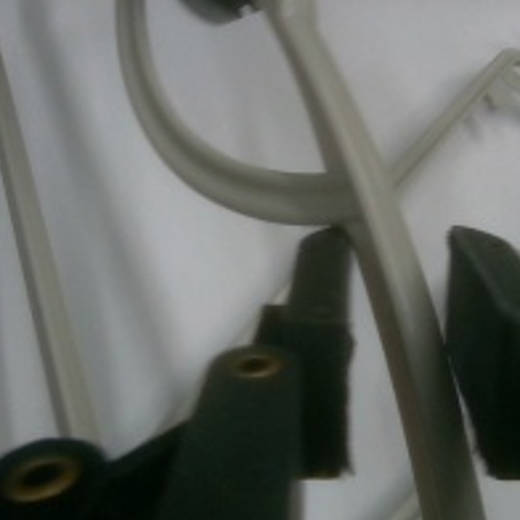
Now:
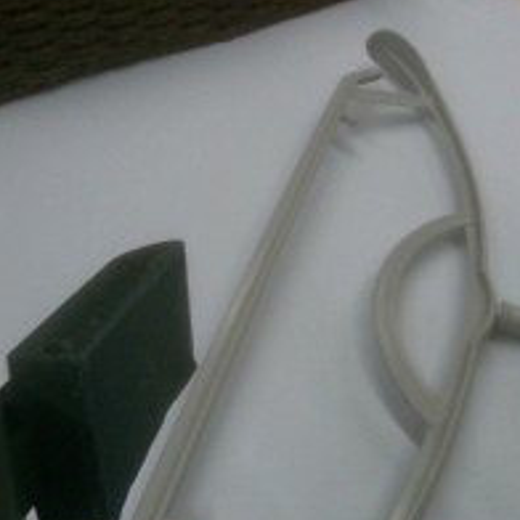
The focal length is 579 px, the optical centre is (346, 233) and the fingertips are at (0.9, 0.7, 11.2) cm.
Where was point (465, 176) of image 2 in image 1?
out of view
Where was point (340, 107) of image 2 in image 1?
[489, 85]
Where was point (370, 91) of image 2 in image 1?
out of view
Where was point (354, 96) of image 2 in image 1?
[504, 77]
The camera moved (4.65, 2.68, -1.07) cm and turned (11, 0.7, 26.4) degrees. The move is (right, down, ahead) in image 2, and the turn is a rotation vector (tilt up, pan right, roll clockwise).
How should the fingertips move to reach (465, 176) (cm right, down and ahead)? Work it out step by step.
Match in image 1: out of view, so can't triangulate
Depth by eye ≈ 31.1 cm
Right of the camera = (x − centre x) × depth / focal length = (465 − 346) × 31.1 / 579 = 6.4 cm
Down from the camera = (y − centre y) × depth / focal length = (176 − 233) × 31.1 / 579 = -3.1 cm
From the fingertips = (right, down, depth) − fingertips = (6.4, -3.1, 31.1) − (0.9, 0.7, 11.2) = (5.5, -3.8, 19.9) cm
Between the fingers? no
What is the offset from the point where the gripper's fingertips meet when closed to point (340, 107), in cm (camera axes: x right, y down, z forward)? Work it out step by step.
Match in image 1: (489, 85)
Lens distortion: small
Without the rotation = (489, 85) rotated by (-11, -0.7, -26.4) degrees = (424, 152)
Disparity in x = 424 − 340 = 84 px
Pixels from centre = 424 − 346 = 78 px
Depth = (focal length × move right − pixels from centre × move ahead) / disparity = (579 × 4.65 − 78 × (-1.07)) / 84 = (2692.35 − (-83.46)) / 84 = 2775.81 / 84 = 33.0 cm
Right of the camera = (x − centre x) × depth / focal length = (340 − 346) × 33.0 / 579 = -0.3 cm
Down from the camera = (y − centre y) × depth / focal length = (107 − 233) × 33.0 / 579 = -7.2 cm
From the fingertips = (right, down, depth) − fingertips = (-0.3, -7.2, 33.0) − (0.9, 0.7, 11.2) = (-1.2, -7.9, 21.8) cm
Between the fingers? no
